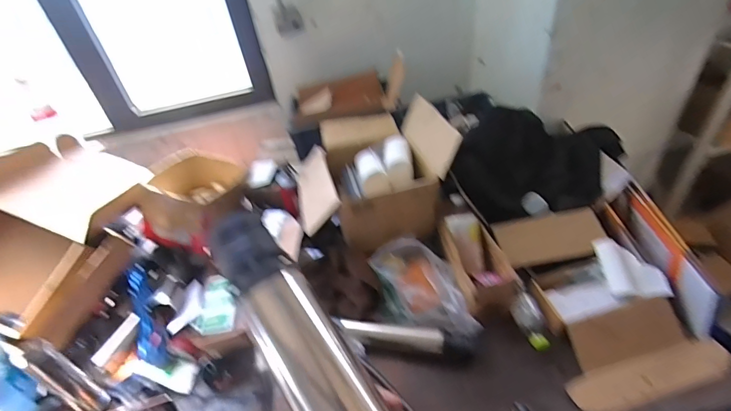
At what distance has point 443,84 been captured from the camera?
188.6 centimetres

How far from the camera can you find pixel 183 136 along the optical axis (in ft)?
5.309

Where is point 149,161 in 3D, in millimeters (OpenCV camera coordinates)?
(-923, -189, 1590)

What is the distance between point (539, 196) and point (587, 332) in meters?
0.364

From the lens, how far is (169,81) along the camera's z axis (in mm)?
1566

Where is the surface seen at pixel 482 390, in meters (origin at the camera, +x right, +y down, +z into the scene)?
(0.255, 0.402, 0.810)

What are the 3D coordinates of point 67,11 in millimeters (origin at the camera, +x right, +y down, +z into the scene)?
(-1057, -688, 1320)

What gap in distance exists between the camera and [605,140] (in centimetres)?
114.7

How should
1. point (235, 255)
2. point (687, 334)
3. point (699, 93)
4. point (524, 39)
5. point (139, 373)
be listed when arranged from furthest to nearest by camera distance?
point (699, 93)
point (524, 39)
point (139, 373)
point (687, 334)
point (235, 255)

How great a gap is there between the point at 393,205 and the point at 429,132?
234 millimetres

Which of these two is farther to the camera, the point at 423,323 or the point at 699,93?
the point at 699,93

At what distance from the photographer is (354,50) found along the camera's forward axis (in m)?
1.489

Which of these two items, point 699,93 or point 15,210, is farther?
point 699,93

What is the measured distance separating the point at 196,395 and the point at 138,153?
41.35 inches

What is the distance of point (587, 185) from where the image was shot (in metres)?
1.059

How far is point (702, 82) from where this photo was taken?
155.0 cm

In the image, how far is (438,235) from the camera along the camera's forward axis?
41.19 inches

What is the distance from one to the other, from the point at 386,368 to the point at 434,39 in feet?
4.985

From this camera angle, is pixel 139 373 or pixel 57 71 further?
pixel 57 71

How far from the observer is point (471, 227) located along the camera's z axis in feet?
3.213

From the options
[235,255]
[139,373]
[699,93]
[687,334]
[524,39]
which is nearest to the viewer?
[235,255]

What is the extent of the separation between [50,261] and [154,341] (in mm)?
568

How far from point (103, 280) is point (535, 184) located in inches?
50.82
